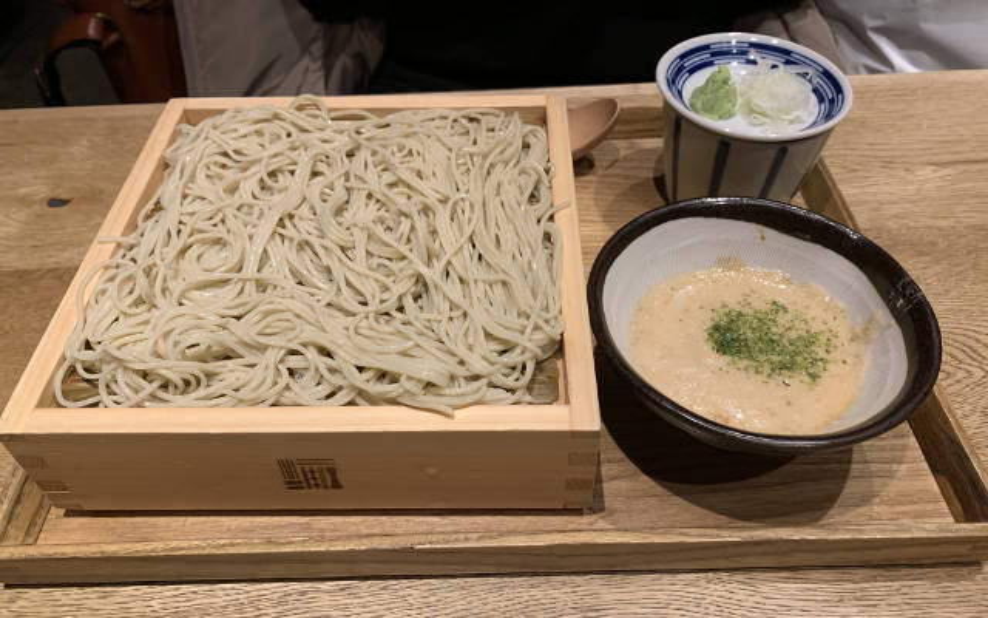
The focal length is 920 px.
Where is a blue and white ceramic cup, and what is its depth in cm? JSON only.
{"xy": [734, 142], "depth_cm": 38.3}
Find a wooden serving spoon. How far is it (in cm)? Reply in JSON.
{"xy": [590, 124], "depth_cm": 45.3}
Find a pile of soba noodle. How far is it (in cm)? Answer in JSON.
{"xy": [329, 264], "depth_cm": 34.8}
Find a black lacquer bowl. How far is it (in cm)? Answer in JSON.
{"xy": [803, 263], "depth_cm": 37.1}
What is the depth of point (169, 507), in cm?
33.0
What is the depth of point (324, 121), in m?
0.406
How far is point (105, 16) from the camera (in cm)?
52.3
